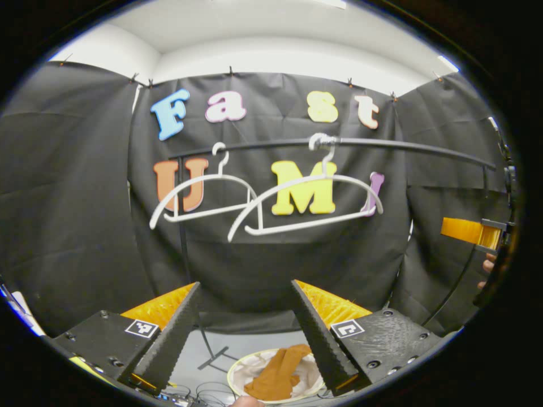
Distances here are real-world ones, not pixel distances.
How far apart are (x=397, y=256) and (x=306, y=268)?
625 millimetres

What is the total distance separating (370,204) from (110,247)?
1338 millimetres

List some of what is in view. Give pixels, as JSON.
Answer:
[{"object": "laundry hamper", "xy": [238, 367]}, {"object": "orange clothes", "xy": [277, 373]}, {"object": "rail", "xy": [396, 144]}]

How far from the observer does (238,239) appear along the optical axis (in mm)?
820

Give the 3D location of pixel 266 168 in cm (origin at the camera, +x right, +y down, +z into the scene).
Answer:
(-2.3, -18.7, 83.3)

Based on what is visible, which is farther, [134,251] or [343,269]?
[343,269]

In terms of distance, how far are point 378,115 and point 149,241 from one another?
5.066 ft

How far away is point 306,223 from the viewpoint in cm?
77.0

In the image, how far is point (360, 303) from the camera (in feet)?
3.009

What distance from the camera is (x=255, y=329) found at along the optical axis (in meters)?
0.920

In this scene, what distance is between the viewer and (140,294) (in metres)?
0.651

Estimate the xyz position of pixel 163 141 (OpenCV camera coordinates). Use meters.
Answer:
(-0.589, -0.403, 0.806)

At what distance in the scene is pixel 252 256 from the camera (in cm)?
83.5

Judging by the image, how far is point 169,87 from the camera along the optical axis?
0.752 metres

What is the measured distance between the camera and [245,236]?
0.820m

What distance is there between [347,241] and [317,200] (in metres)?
0.305
